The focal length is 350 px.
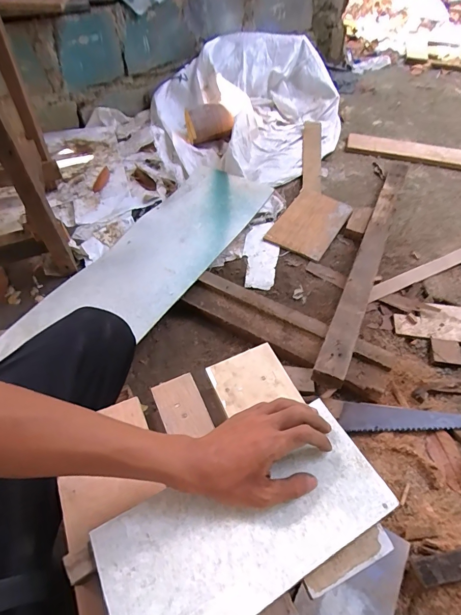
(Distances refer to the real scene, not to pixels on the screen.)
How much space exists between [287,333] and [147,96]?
4.031 feet

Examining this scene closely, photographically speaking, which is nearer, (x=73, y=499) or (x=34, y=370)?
(x=73, y=499)

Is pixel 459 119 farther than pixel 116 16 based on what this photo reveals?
Yes

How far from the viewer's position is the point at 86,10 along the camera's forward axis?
1328 mm

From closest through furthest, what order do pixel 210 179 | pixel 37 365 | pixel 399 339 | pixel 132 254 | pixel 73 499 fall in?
pixel 73 499 < pixel 37 365 < pixel 399 339 < pixel 132 254 < pixel 210 179

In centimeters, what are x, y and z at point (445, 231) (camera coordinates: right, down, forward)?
(65.4, -23.1, 106.9)

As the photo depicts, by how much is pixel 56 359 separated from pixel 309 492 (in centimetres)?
35.5

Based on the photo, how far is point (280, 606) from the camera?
0.338 meters

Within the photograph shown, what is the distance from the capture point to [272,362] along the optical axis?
50.3 centimetres

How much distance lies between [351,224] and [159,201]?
598 mm

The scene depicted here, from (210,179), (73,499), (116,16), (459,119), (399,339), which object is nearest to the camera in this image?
(73,499)

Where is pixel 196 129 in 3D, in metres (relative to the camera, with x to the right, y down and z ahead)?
(-0.122, -0.634, 1.254)

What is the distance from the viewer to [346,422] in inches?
27.24

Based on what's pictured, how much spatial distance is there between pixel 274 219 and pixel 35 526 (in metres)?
0.927

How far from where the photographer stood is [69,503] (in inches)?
15.35

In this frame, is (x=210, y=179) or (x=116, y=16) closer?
(x=210, y=179)

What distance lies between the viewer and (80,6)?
1311mm

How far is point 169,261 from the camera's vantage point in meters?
0.954

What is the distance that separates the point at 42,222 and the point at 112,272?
0.658 ft

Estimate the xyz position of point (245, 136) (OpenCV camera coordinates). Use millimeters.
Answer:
(50, -569, 1172)

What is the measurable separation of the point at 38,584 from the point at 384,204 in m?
1.110

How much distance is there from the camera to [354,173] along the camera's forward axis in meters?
1.242

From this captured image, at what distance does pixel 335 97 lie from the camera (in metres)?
1.401
